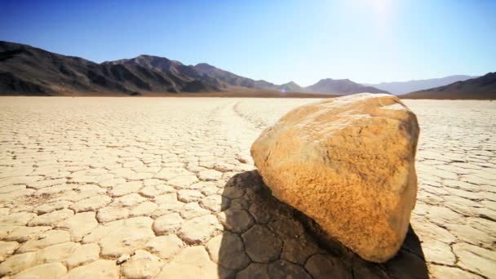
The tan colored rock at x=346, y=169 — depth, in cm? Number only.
45.5
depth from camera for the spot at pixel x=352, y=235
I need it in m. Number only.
0.455
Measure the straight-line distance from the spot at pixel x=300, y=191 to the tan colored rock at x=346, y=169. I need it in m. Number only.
0.093
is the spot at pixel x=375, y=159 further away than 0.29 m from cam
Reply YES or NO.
YES.
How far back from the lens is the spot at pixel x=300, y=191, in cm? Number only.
46.1
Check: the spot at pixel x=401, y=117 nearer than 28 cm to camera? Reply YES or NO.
NO.
